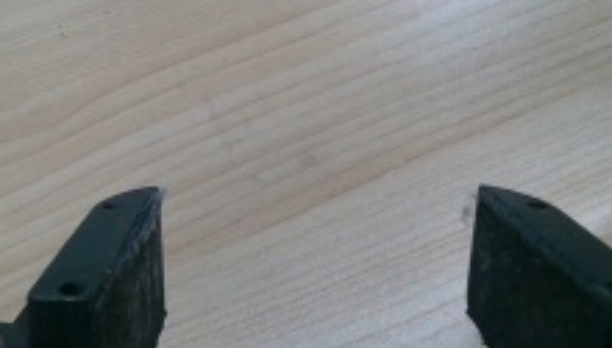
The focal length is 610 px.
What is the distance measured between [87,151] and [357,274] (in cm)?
9.7

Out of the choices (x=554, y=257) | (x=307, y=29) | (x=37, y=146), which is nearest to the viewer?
(x=554, y=257)

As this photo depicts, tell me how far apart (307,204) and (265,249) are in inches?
0.72

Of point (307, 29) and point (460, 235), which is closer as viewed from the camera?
point (460, 235)

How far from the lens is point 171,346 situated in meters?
0.152

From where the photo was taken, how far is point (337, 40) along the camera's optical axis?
21.2cm

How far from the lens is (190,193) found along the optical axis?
0.180m

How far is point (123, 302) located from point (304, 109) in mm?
124

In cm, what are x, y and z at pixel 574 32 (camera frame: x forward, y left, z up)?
(20.4, -8.6, 4.6)

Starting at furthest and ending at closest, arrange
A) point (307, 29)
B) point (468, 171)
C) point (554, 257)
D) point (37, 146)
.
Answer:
point (307, 29) → point (37, 146) → point (468, 171) → point (554, 257)

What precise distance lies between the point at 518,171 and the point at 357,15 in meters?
0.082

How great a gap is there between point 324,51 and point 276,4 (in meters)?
0.032

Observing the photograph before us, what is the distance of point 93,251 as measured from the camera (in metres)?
0.081

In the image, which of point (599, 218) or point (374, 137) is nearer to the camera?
point (599, 218)

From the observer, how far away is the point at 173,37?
0.221m

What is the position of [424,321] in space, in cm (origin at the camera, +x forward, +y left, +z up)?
(15.2, -2.9, -3.7)

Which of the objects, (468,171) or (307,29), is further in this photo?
(307,29)

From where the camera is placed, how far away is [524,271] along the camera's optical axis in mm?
88

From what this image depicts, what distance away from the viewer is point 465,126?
0.609 feet

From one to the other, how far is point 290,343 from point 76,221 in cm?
7.6

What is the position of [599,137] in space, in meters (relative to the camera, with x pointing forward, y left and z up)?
(0.179, -0.083, 0.010)

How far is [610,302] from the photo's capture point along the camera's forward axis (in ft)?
0.233

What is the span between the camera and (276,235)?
169 millimetres
